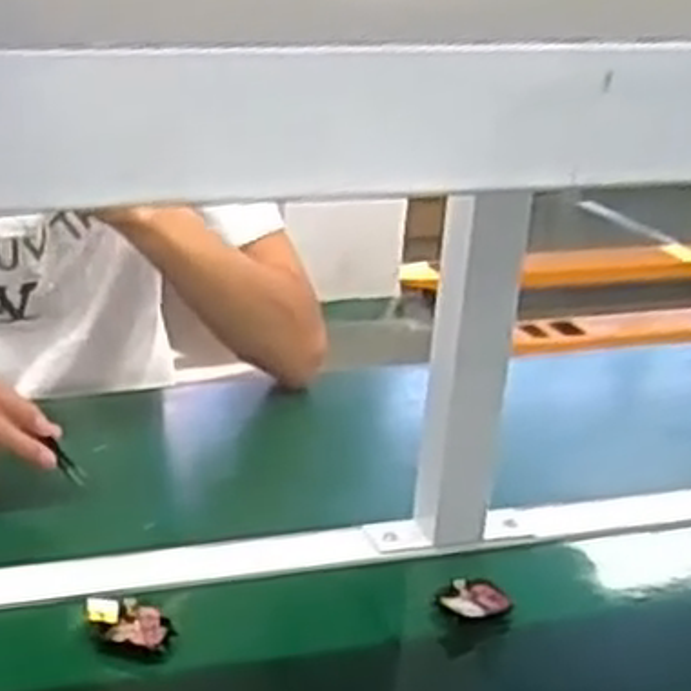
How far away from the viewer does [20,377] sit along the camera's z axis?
1139mm

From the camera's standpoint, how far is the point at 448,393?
854 millimetres

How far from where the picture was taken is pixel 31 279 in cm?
108.4

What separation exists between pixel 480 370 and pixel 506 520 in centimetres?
13.5

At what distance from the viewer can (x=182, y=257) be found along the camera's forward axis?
3.281ft

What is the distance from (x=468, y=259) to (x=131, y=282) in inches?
16.88

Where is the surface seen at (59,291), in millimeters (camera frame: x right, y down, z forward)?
(-252, -47, 1116)

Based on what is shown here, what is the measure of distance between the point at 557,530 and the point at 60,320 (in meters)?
0.481

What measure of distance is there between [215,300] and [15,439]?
22.6 centimetres

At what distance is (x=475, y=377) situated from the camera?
0.849 m

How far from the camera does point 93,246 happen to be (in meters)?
1.102

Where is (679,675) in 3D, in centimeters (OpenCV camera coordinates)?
(28.7, 28.7, 112.4)

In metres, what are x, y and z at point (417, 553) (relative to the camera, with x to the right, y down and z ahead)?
(0.049, 0.144, 0.886)

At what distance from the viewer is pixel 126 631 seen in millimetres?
749

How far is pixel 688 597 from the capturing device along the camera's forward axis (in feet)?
3.650

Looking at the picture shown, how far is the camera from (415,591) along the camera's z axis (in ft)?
3.061
